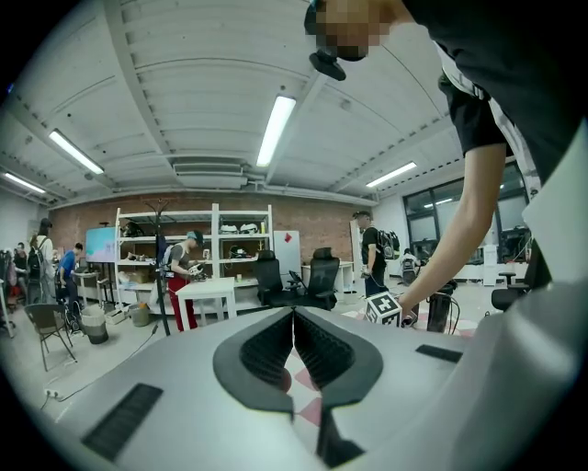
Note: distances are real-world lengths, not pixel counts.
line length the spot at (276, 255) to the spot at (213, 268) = 1.1 m.
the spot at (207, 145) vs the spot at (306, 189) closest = The spot at (207, 145).
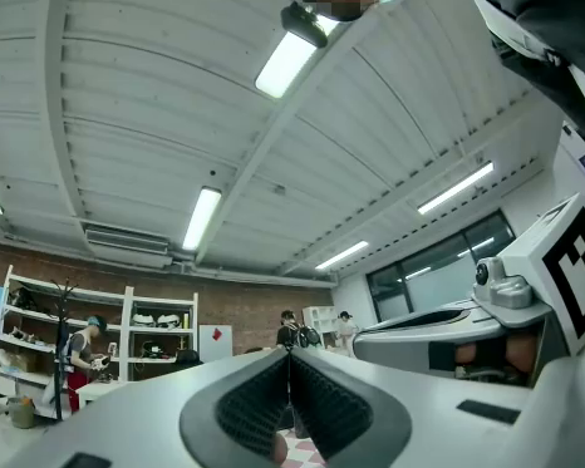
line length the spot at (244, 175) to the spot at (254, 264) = 2.7 m.
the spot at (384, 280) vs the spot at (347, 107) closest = The spot at (347, 107).
